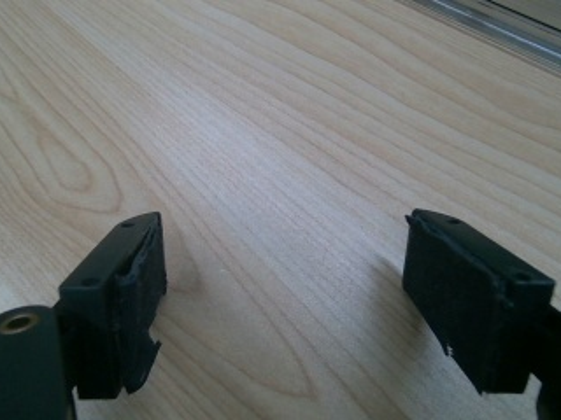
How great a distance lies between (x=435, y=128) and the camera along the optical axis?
0.456ft

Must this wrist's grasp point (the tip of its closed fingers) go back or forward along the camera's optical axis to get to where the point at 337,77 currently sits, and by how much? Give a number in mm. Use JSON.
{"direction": "forward", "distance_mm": 37}

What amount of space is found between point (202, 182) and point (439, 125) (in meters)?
0.086

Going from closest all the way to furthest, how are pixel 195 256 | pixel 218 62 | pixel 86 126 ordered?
pixel 195 256 < pixel 86 126 < pixel 218 62

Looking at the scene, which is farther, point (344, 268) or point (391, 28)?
point (391, 28)

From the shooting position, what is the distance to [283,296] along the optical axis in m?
0.104

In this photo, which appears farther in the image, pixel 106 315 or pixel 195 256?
pixel 195 256

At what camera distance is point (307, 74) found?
15.0 cm

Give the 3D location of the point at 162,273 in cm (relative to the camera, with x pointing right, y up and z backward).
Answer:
(-3.1, -1.7, -9.8)

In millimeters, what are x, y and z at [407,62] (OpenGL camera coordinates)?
(51, 59, -156)

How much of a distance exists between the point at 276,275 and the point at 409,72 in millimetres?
100

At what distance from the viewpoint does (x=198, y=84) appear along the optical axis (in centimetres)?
14.4

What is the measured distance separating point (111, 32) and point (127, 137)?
6.2cm

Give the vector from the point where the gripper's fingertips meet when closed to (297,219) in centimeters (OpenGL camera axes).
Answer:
(0.4, 0.4, -0.4)

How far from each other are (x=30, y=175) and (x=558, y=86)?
0.640 ft

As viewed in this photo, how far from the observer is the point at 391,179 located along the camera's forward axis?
12.6cm

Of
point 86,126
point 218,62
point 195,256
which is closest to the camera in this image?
point 195,256

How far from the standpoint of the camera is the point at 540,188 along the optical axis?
5.03 inches

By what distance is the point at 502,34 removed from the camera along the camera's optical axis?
0.548 ft

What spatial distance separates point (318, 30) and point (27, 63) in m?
0.121

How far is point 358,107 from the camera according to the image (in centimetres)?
14.2

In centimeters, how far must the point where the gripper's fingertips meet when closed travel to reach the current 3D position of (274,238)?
0.3

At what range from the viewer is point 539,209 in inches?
4.87

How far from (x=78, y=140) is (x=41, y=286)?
0.172ft

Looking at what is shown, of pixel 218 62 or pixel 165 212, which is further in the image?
pixel 218 62

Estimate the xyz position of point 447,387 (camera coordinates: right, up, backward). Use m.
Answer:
(0.040, -0.043, -0.095)

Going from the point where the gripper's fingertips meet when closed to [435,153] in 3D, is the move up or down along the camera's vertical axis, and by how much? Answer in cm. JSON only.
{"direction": "up", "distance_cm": 2.6}
